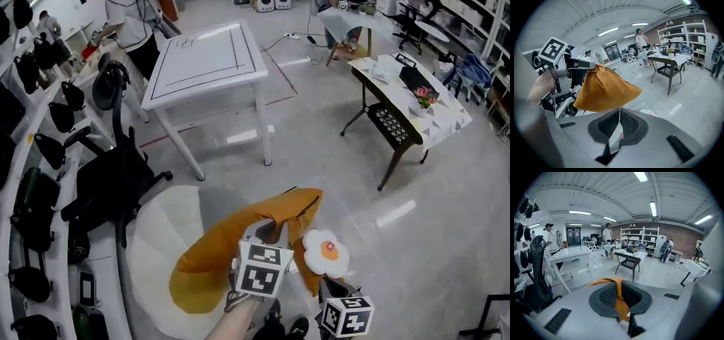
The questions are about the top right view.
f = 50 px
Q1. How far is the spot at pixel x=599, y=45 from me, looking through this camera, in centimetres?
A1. 375.4 cm.

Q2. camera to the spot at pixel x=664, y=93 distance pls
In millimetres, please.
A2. 795 mm.

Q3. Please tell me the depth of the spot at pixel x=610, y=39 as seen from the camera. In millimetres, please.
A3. 4225 mm.

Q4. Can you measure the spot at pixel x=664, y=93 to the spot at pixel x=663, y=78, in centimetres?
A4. 57.8 cm.

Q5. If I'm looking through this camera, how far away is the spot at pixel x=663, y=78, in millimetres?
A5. 1125 mm.

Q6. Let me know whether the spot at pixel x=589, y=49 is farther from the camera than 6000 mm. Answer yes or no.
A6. No.

